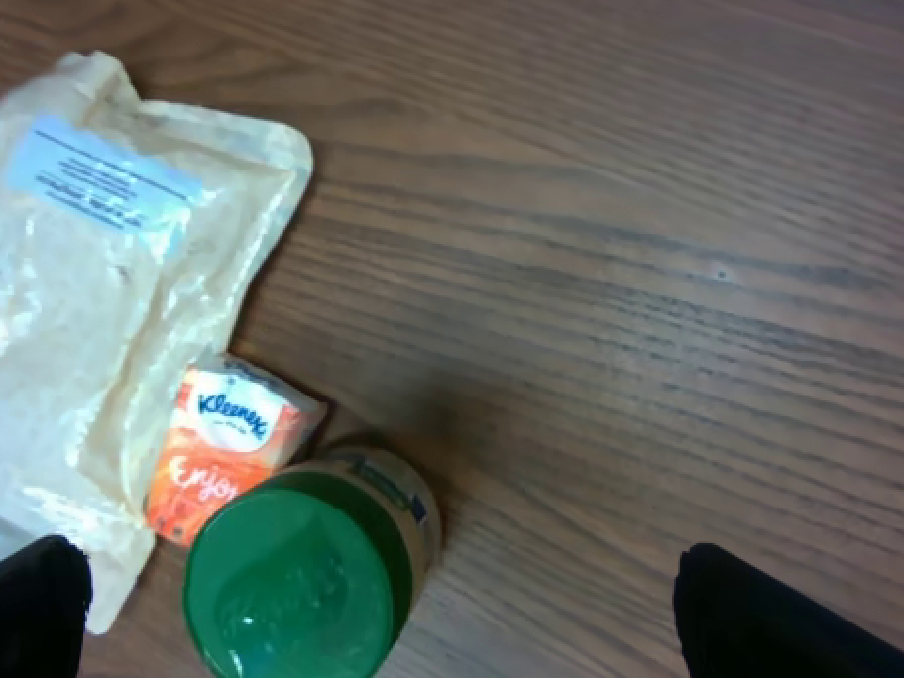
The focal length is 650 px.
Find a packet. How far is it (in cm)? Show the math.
Location: (244, 419)
Opposite edges: (168, 537), (266, 374)
Size in pixels = √((266 − 168)² + (537 − 374)²) = 190 px
Physical size ≈ 7.8 cm
Depth = focal length × physical size / size in pixels = 650 × 7.8 / 190 = 26.7 cm
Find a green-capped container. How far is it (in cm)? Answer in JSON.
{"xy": [314, 550], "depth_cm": 18.2}
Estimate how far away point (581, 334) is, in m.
0.246
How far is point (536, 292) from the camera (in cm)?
25.0
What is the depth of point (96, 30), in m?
0.298
